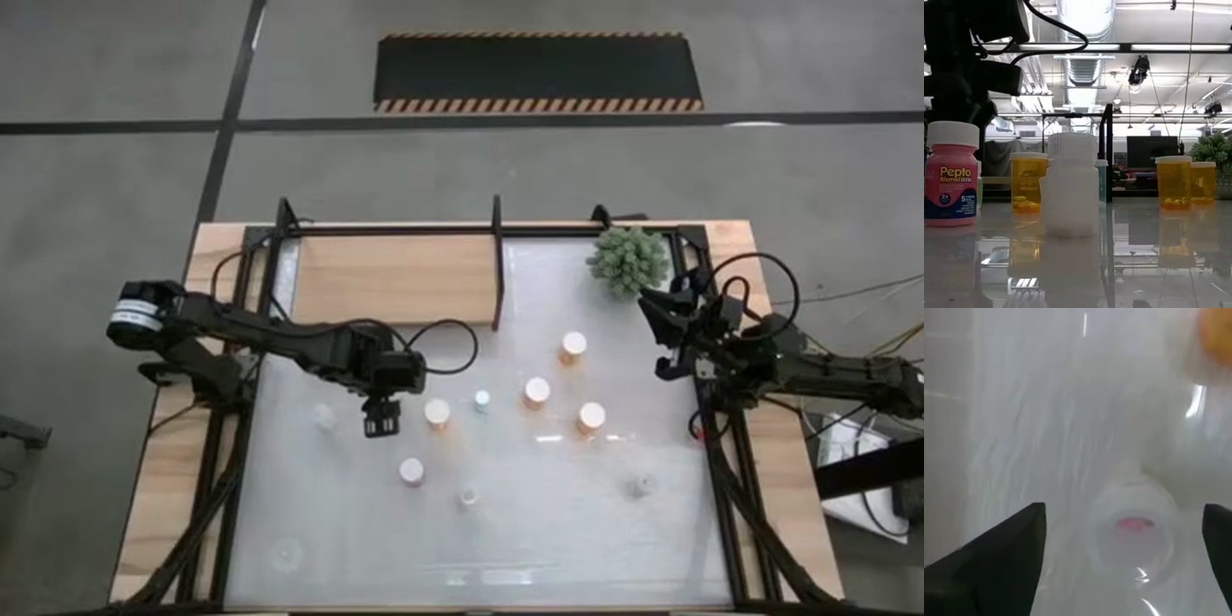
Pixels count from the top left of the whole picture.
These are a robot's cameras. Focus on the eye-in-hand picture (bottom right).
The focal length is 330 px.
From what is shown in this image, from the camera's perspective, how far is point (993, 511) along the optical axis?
194 millimetres

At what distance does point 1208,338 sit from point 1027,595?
0.459ft

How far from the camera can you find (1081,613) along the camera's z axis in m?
0.193

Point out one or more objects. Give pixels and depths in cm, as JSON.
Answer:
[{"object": "pink bottle", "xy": [1130, 527], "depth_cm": 18.4}]

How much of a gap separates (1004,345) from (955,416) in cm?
4.9

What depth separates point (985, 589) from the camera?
0.064 metres

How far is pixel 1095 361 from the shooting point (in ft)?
0.582

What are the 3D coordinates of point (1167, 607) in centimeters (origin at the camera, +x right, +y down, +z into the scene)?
(5.1, 8.3, 18.6)

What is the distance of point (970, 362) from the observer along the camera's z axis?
18.7 cm

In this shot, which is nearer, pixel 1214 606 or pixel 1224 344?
pixel 1224 344

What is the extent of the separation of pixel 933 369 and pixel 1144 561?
16.0 centimetres

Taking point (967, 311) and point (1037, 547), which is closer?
point (1037, 547)

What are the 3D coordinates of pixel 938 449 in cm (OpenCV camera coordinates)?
(-8.0, -0.7, 19.5)

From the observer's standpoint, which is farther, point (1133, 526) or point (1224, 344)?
point (1133, 526)

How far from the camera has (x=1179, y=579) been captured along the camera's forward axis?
0.183 metres

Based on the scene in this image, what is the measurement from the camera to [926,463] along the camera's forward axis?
197 mm

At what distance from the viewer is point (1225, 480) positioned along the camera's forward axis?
174mm

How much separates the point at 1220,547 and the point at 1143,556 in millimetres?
97
